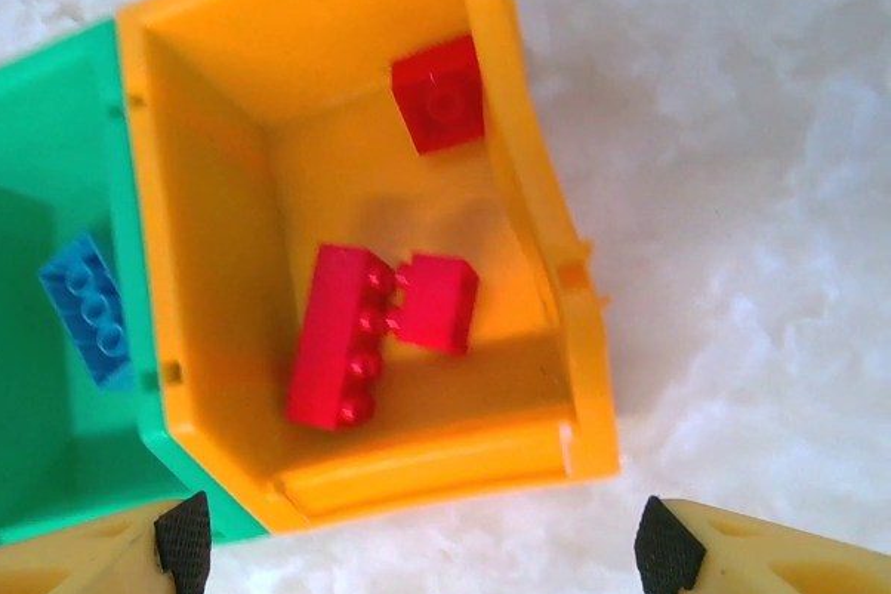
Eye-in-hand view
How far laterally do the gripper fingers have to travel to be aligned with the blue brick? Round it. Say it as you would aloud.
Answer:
left six inches
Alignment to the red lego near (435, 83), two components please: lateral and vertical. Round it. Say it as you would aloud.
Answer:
right zero inches and up two inches
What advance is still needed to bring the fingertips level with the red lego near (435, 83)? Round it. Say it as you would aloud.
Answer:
six inches
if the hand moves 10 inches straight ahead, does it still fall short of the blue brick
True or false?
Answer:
false
